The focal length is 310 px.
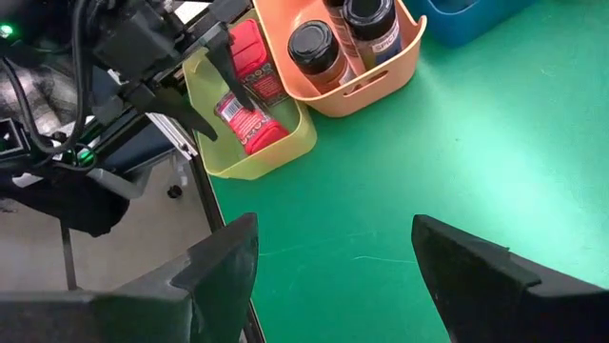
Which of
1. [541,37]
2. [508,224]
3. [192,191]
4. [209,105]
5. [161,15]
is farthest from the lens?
[192,191]

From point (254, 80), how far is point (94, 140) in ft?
1.171

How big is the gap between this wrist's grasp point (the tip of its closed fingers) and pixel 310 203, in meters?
0.250

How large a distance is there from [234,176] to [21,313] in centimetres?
33.1

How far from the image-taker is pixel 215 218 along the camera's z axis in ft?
1.333

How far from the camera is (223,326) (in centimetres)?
7.3

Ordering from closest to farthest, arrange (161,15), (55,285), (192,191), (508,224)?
(161,15) → (508,224) → (192,191) → (55,285)

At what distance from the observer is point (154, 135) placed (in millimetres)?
889

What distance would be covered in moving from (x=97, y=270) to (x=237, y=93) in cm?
177.1

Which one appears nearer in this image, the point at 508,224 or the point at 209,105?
the point at 508,224

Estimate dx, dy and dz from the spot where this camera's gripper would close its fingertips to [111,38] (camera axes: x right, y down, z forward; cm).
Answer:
(-15.4, -11.8, 11.5)

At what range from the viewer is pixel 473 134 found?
307mm

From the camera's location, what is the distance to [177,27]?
26.8cm

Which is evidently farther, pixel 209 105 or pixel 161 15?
pixel 209 105

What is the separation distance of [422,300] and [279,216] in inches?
6.98

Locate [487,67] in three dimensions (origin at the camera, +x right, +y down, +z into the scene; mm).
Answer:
(186, -110, 317)

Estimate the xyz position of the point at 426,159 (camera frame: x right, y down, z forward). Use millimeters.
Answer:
(123, -15, 319)

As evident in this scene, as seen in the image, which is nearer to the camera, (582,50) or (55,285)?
(582,50)

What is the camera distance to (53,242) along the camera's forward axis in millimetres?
1828

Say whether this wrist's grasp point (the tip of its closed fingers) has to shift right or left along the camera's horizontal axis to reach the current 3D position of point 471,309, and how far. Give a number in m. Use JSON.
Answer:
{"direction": "right", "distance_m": 0.029}

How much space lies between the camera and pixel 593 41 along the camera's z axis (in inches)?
11.24

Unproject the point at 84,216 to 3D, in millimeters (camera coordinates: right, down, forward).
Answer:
(-614, 117, 841)

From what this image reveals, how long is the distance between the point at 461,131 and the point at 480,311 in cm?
27.8

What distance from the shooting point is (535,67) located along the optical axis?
299mm

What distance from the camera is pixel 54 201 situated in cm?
76.5

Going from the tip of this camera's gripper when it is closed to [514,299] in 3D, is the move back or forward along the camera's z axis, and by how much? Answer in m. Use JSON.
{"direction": "back", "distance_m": 0.048}

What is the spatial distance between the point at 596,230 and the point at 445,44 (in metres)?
0.222
